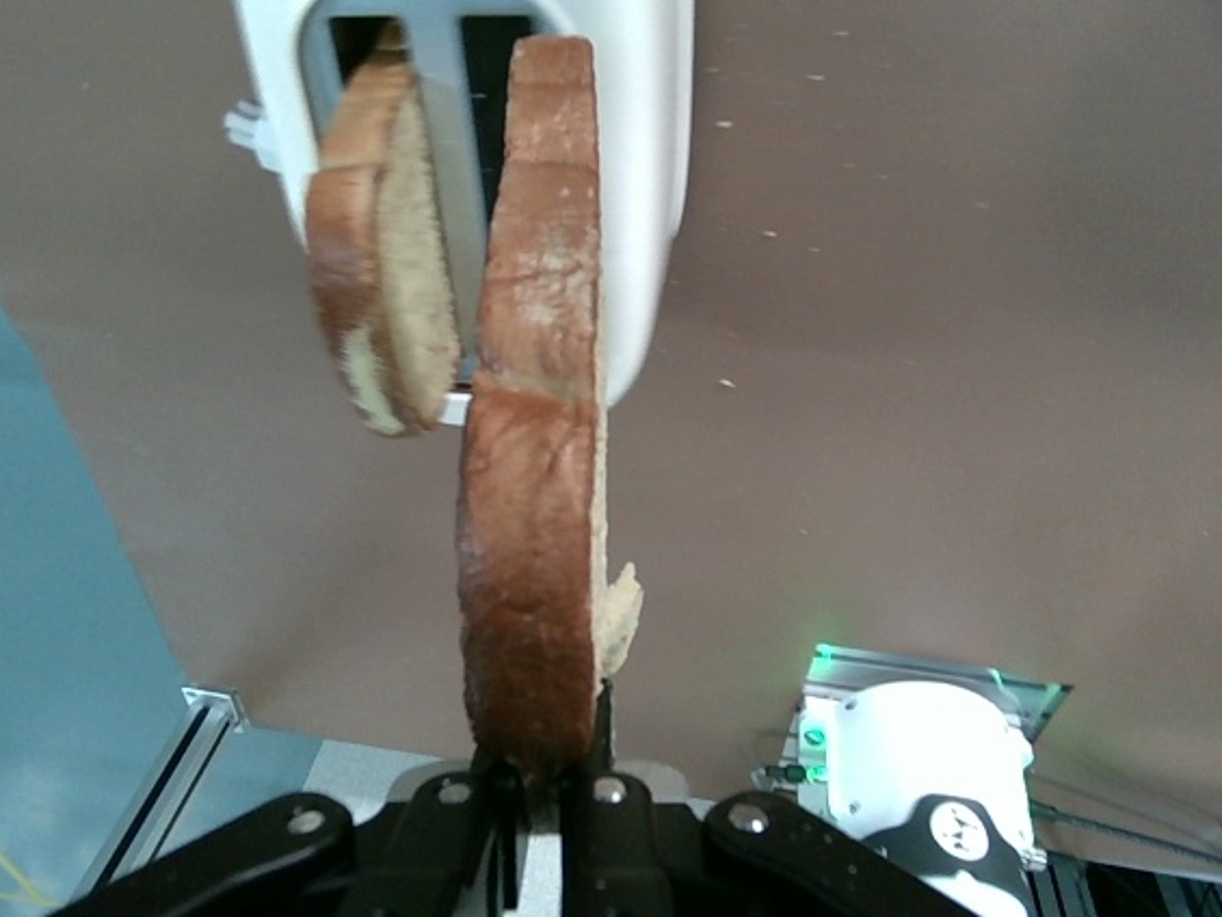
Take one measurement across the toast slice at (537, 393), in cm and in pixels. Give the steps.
True size: about 13.0 cm
Opposite edges: (516, 49), (560, 768)
Size in the image = sqrt((560 - 516)^2 + (768 - 49)^2) = 720 px
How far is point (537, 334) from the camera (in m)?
0.123
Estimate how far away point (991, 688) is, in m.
0.653
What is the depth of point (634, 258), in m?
0.291
